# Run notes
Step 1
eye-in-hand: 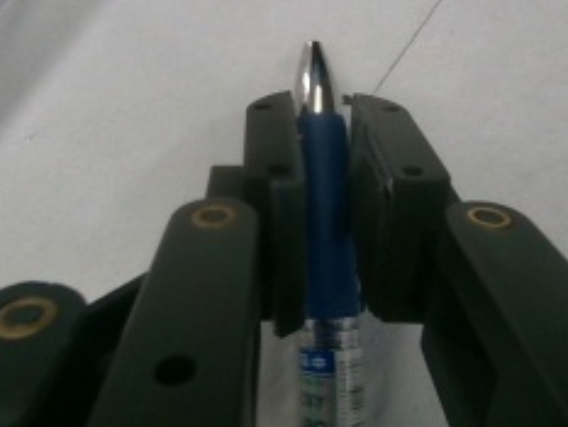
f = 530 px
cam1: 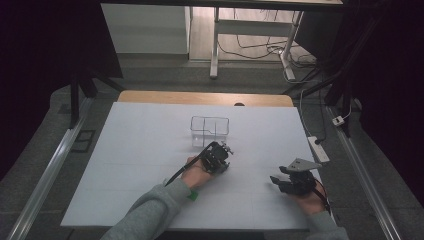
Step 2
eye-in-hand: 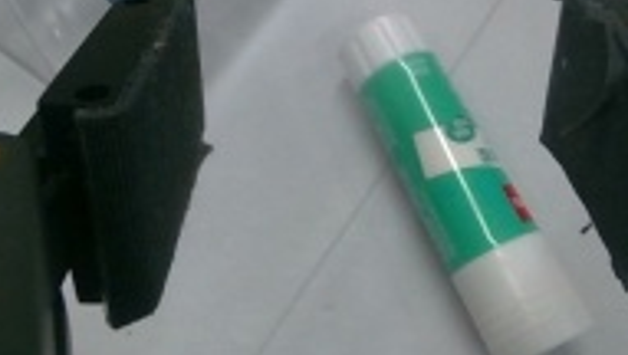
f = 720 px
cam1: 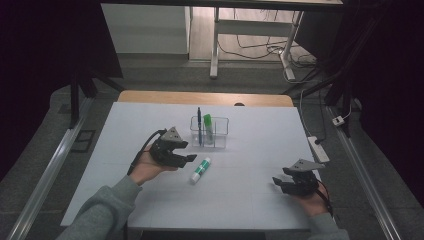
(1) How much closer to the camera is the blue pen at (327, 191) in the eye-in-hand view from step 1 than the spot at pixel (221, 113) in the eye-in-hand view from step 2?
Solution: 11.3 centimetres
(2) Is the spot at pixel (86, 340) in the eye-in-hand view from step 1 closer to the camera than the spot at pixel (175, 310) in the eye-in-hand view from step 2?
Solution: Yes
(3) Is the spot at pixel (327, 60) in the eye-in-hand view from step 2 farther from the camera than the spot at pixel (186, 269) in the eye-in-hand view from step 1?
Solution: Yes
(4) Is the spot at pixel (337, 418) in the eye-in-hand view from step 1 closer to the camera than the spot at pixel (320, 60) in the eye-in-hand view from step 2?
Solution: Yes
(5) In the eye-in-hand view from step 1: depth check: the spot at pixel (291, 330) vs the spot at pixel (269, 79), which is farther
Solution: The spot at pixel (269, 79)
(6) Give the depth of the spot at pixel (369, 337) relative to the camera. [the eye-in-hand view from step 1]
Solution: About 10.2 centimetres
